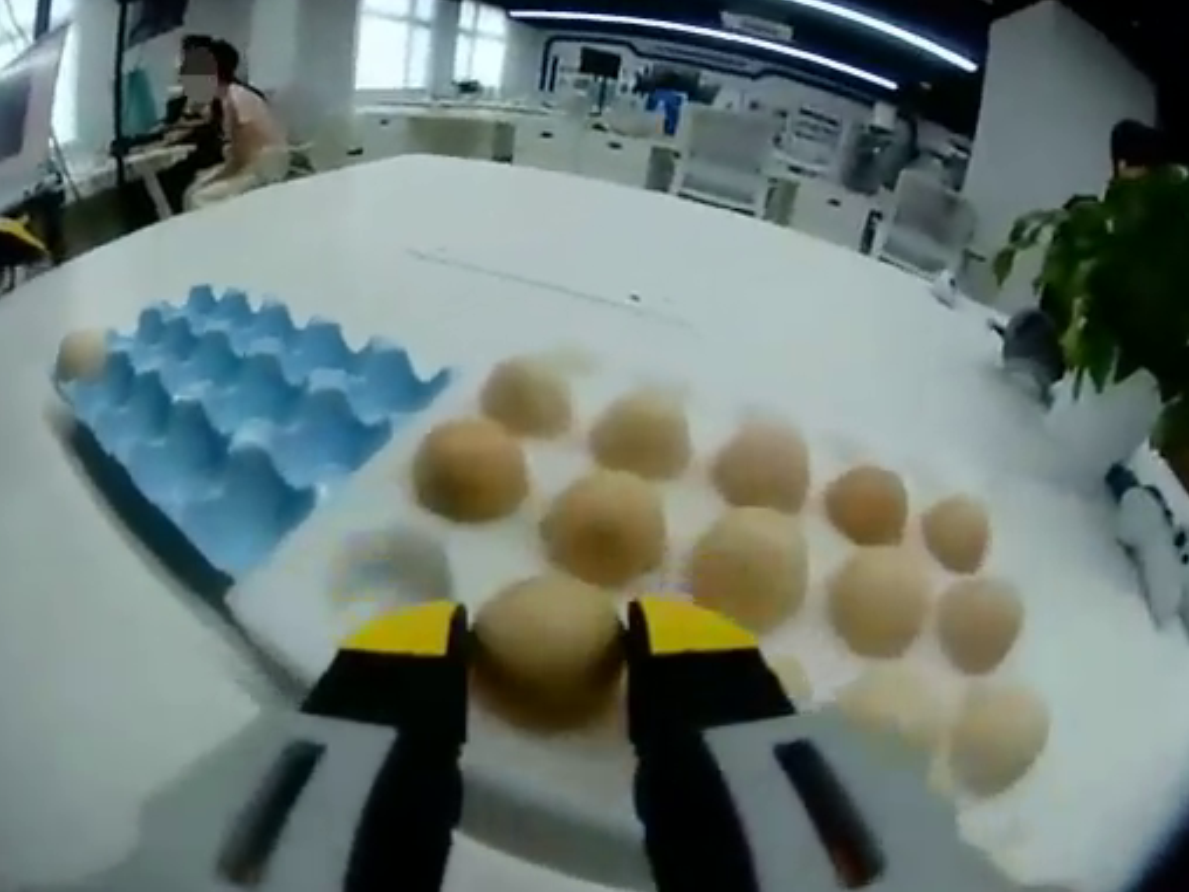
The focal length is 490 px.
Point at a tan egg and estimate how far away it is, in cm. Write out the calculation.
Position in the image: (466, 464)
Edges: (413, 471), (525, 471)
Apparent size = 525 − 413 = 112 px
True size ≈ 4.0 cm
Depth = focal length × true size ÷ apparent size = 490 × 4.0 ÷ 112 = 17.5 cm
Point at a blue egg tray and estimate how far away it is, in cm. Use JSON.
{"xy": [181, 417], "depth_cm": 17.5}
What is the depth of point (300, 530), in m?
0.14
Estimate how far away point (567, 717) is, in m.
0.10
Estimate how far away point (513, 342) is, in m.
0.33
